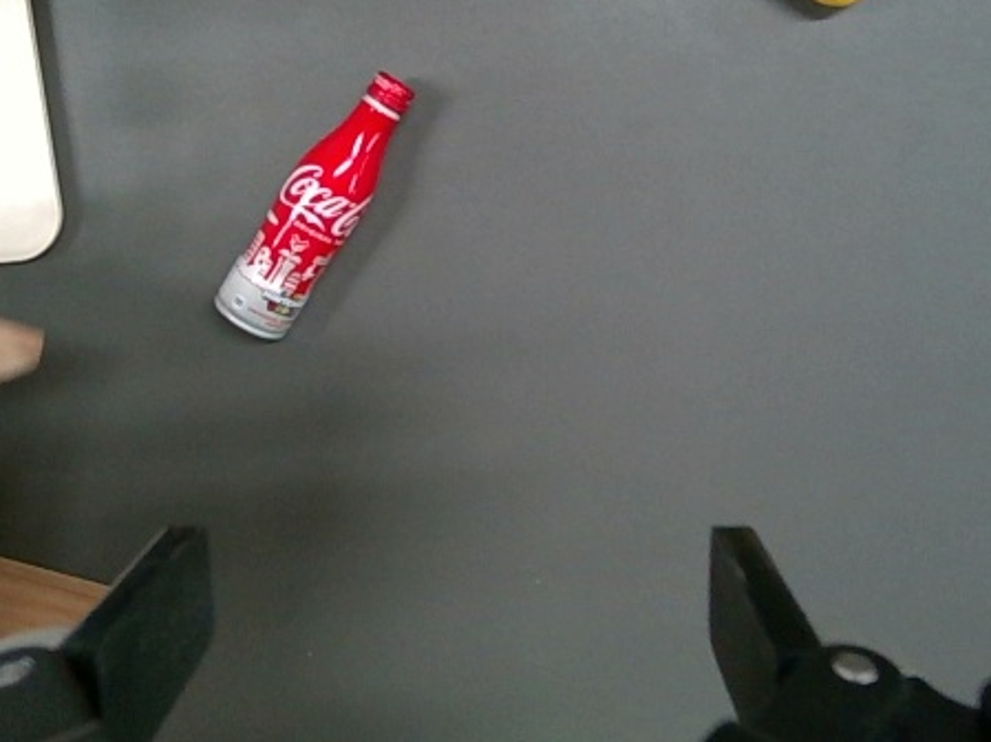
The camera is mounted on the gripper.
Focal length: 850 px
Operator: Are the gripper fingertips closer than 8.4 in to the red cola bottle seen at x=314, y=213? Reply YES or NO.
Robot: NO
